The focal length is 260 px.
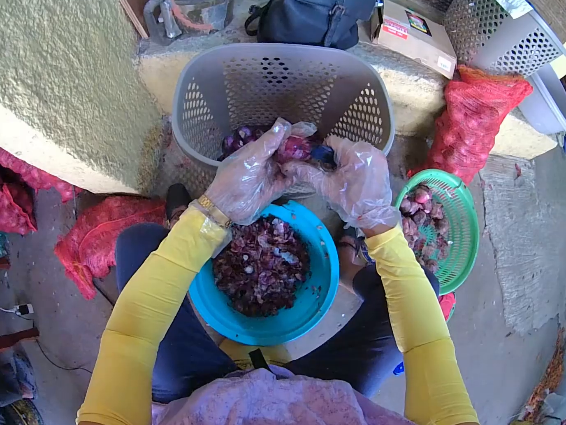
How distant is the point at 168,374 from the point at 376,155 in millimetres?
443

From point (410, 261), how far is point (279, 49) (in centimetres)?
50.9

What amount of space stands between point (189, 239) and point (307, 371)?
1.058 feet

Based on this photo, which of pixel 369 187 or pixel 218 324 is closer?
pixel 369 187

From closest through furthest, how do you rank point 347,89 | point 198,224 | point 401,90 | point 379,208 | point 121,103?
point 198,224 → point 379,208 → point 121,103 → point 347,89 → point 401,90

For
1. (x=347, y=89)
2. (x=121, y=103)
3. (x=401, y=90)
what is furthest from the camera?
(x=401, y=90)

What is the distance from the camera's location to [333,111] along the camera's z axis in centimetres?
69.9

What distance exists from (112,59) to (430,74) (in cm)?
87.0

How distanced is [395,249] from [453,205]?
0.489 metres

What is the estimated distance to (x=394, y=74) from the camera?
593 mm

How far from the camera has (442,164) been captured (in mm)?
763

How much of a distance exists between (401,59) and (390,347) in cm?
73.2

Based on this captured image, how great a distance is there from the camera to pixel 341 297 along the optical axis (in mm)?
837

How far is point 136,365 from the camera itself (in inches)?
8.73

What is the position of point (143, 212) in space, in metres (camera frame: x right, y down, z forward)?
(-0.413, 0.005, 0.674)

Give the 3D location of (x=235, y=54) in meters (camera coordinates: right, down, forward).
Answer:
(-0.107, -0.361, 0.497)

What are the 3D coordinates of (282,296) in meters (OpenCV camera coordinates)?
(0.000, 0.261, 0.762)

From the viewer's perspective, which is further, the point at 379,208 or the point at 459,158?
the point at 459,158

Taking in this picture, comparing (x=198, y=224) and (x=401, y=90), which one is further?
(x=401, y=90)

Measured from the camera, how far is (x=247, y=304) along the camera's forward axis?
0.724 metres

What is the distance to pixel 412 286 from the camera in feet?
0.971

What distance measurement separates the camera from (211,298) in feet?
2.140

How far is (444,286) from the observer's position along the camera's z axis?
548 millimetres
